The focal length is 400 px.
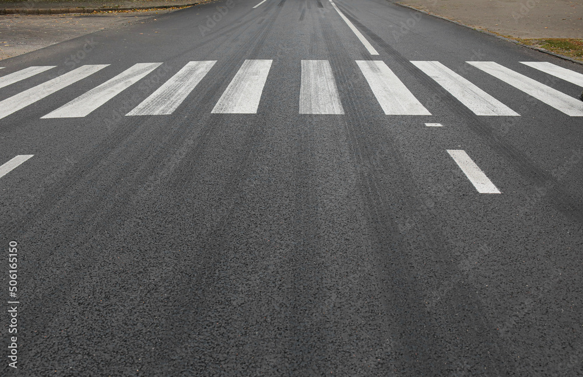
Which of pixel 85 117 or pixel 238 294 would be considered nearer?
pixel 238 294

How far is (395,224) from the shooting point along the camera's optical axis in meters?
3.31

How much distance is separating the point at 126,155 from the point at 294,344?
3245 millimetres

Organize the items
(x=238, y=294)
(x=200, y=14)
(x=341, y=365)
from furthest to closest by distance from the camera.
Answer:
(x=200, y=14) → (x=238, y=294) → (x=341, y=365)

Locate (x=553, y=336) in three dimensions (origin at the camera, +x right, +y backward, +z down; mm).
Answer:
(1504, -2318, 850)

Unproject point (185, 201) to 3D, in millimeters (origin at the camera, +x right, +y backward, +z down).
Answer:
(-969, -3678, 117)

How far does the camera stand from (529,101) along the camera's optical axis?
6.22m

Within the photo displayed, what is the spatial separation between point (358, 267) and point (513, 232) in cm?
136

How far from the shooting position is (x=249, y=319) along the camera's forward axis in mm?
2451

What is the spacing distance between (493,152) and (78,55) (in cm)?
953

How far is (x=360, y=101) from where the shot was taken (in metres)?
6.26

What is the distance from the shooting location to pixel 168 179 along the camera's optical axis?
4.07 m

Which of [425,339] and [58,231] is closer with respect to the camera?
[425,339]

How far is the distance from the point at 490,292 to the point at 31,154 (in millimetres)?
4838

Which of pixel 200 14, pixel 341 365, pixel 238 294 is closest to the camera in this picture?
pixel 341 365

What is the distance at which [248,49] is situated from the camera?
10086mm

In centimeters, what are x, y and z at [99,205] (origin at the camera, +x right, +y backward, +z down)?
(-173, -364, 15)

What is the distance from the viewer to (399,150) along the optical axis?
461 cm

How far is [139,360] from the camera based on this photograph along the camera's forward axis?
2.20m

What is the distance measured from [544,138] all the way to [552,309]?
313 centimetres

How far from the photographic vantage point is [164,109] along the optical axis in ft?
19.8

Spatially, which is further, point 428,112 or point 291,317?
point 428,112

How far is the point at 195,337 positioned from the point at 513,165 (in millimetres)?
3664
